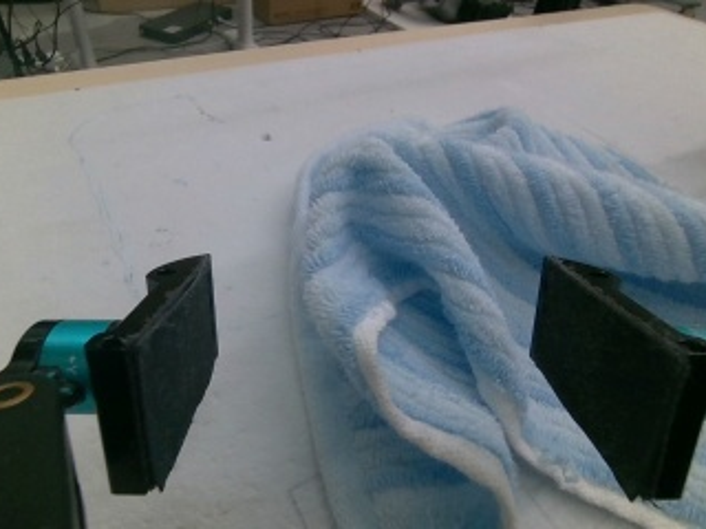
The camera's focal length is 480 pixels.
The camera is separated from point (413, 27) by 2.219 meters.
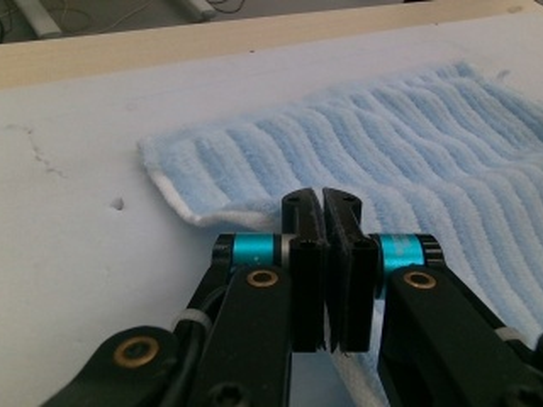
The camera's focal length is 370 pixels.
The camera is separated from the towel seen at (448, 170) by 0.199 meters.
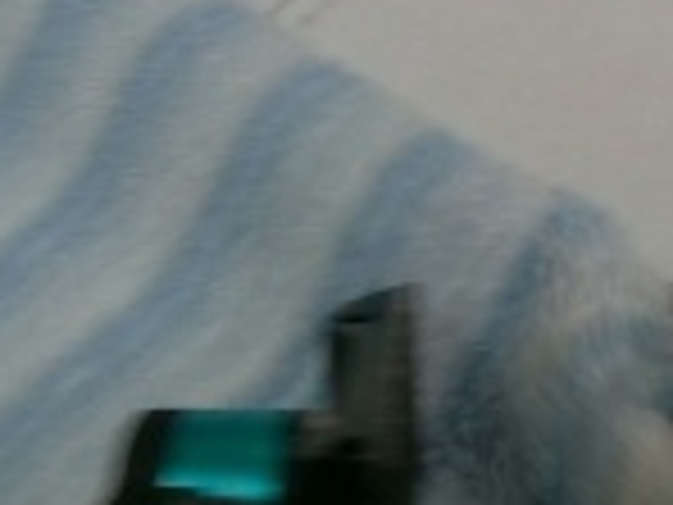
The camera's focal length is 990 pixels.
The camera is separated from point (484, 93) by 0.137 meters.
